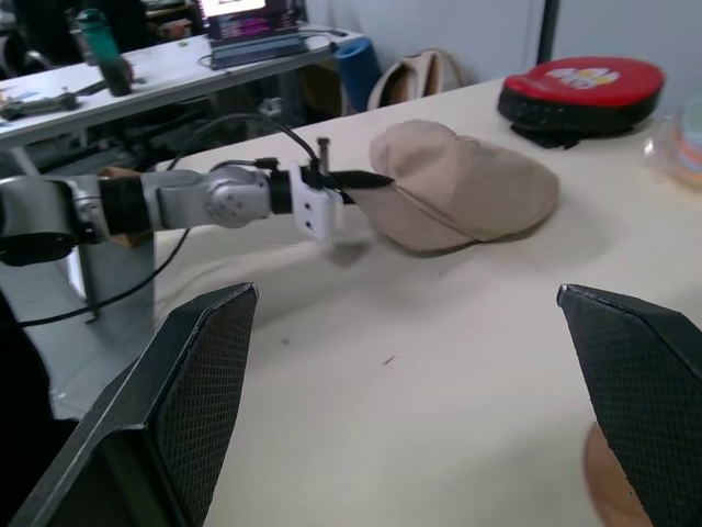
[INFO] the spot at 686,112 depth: 50.6 cm
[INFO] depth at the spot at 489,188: 42.4 cm
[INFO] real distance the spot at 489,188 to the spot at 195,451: 40.6 cm
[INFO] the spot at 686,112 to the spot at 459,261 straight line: 34.2 cm
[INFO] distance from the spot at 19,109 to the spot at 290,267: 102.8 cm
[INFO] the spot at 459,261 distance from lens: 44.6 cm
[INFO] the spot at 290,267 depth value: 46.1 cm
